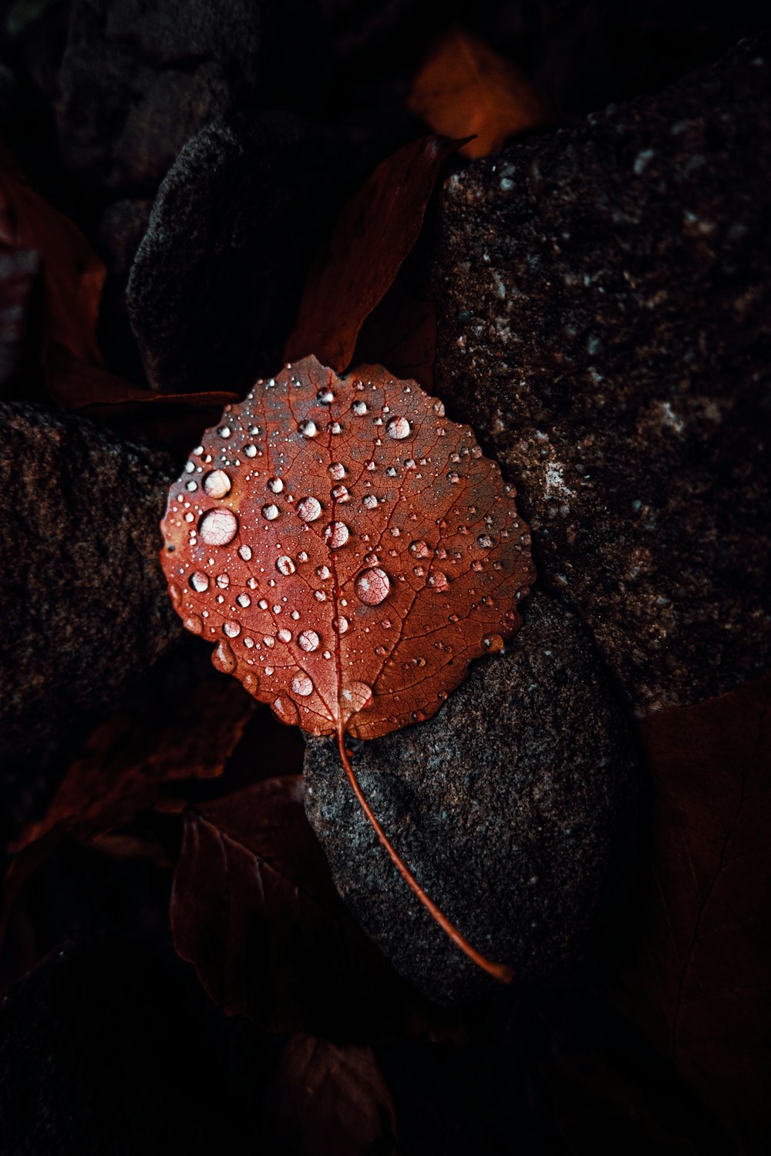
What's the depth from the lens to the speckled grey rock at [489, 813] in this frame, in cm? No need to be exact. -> 10cm
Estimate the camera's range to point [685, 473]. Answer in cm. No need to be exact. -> 9cm
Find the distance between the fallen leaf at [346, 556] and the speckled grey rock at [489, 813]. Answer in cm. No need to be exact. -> 4cm
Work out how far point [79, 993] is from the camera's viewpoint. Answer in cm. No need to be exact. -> 12cm
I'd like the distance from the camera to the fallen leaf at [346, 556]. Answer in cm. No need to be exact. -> 10cm
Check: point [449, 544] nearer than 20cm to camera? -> yes
